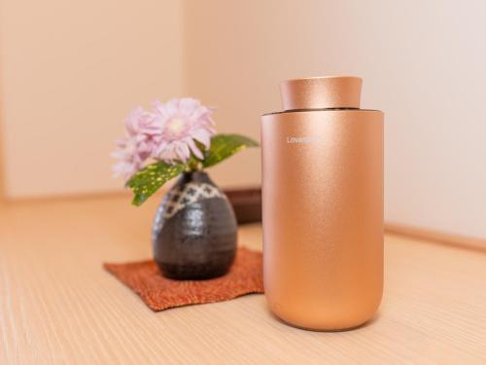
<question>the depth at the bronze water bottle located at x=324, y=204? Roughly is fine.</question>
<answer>The camera is 0.53 m from the bronze water bottle located at x=324, y=204.</answer>
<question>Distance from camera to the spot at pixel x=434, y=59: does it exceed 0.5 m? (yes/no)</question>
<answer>yes</answer>
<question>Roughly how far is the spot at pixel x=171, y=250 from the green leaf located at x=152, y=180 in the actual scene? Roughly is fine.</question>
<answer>About 0.07 m.</answer>
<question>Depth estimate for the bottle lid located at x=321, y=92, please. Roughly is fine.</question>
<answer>Approximately 0.52 m.</answer>
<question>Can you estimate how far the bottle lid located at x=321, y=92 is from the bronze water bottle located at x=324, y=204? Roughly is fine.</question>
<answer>It's about 0.08 m.</answer>
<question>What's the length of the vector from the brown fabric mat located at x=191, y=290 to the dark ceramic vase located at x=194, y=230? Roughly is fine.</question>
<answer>About 0.05 m apart.</answer>
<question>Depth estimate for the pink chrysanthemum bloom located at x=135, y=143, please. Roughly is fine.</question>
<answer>0.66 m from the camera.</answer>
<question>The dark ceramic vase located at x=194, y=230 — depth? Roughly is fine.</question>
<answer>About 0.66 m from the camera.</answer>
